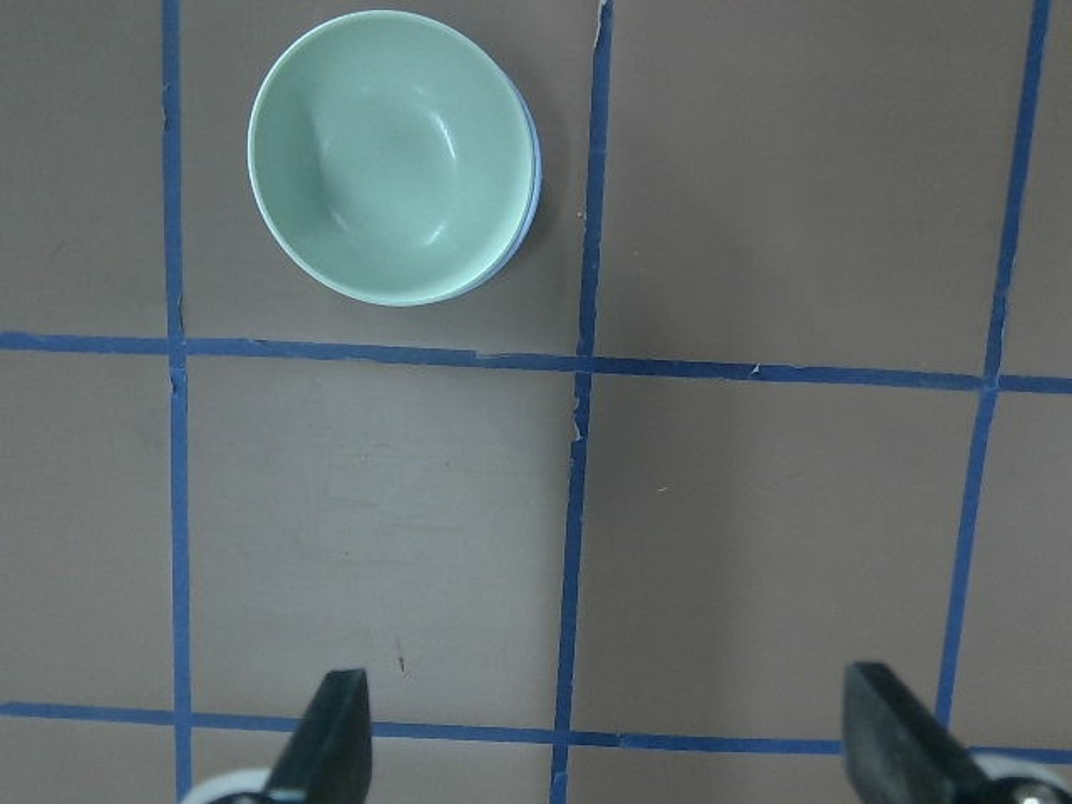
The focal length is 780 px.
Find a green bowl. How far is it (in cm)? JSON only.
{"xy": [396, 146], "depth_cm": 43.2}
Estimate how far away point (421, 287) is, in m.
0.411
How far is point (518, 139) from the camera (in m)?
0.395
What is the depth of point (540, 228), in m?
0.450
